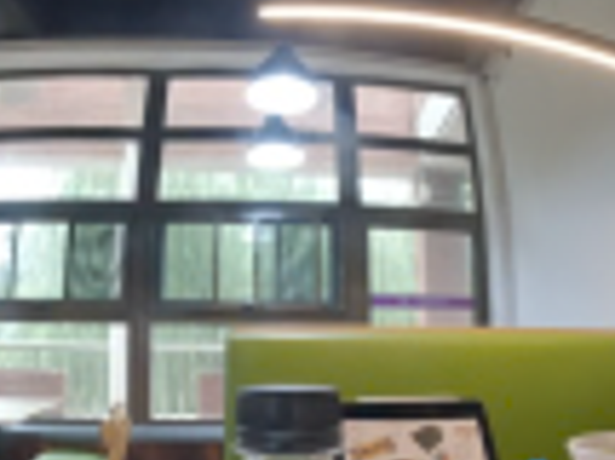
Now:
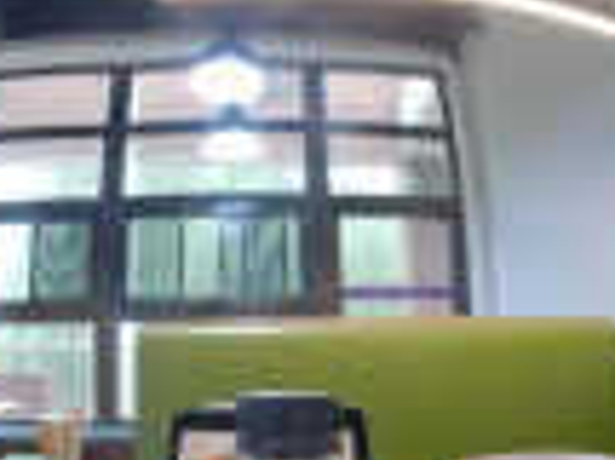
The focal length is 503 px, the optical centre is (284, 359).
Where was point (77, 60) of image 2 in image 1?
[113, 62]
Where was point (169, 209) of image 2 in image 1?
[204, 215]
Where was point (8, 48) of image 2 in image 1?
[44, 47]
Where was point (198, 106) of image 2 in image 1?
[232, 113]
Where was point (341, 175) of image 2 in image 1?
[371, 187]
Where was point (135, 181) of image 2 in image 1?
[169, 185]
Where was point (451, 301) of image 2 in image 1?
[473, 311]
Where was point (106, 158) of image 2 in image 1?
[141, 161]
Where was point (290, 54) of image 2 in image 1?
[321, 67]
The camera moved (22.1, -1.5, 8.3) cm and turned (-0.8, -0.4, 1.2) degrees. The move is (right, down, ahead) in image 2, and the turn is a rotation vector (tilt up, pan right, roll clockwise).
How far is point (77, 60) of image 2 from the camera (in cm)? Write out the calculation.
Match in image 1: (113, 62)
Lens distortion: too large to triangulate
Depth ≈ 278.0 cm
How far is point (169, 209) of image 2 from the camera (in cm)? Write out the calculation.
Match in image 1: (204, 215)
Lens distortion: too large to triangulate
Depth ≈ 304.5 cm
